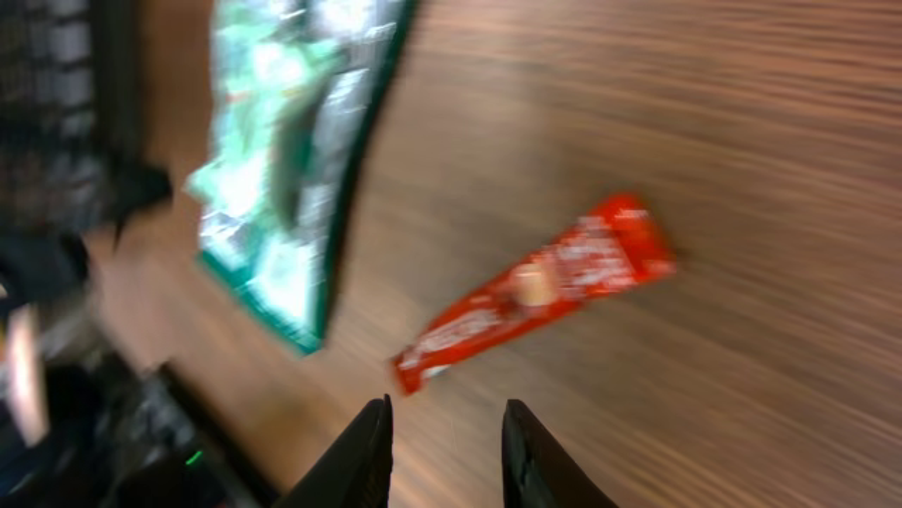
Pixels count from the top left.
In the gripper's forward direction, the gap from the tips to the red packet @ (543, 289) measures 9.5 centimeters.
For the fingers to line up with the red packet @ (543, 289), the hand should shift 4.0 centimeters right.
